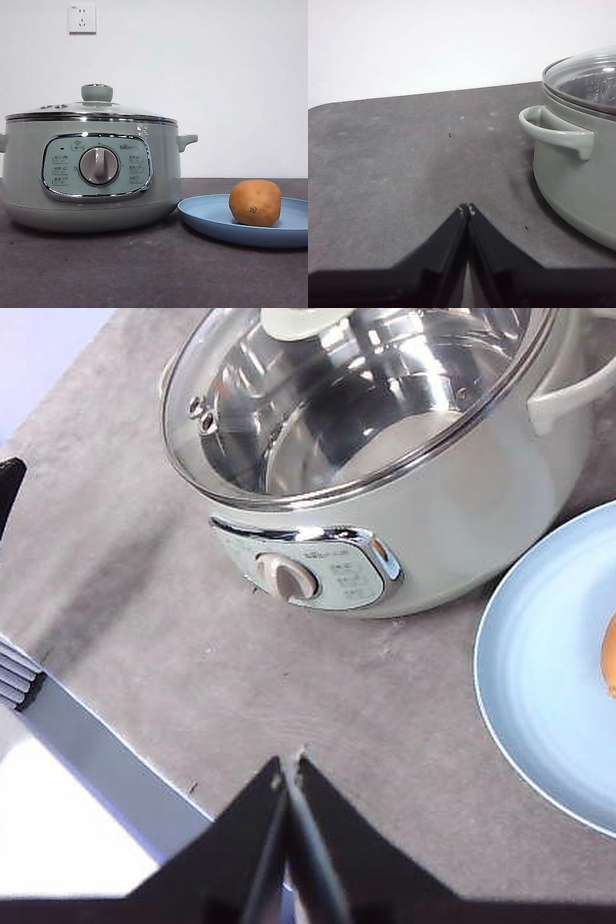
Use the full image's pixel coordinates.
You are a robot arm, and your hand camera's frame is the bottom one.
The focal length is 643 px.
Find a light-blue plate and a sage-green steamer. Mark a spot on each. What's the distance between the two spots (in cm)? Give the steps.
Light-blue plate: at (549, 708), depth ~ 35.4 cm
Sage-green steamer: at (449, 523), depth ~ 33.9 cm
Offset in the image plane ~ 11.5 cm
Depth offset = 35.4 - 33.9 = 1.5 cm
Total distance = sqrt(offset in the image plane**2 + depth offset**2) = sqrt(11.5**2 + 1.5**2) = 11.6 cm
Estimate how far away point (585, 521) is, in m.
0.375
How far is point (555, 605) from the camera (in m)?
0.377
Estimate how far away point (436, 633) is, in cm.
41.2
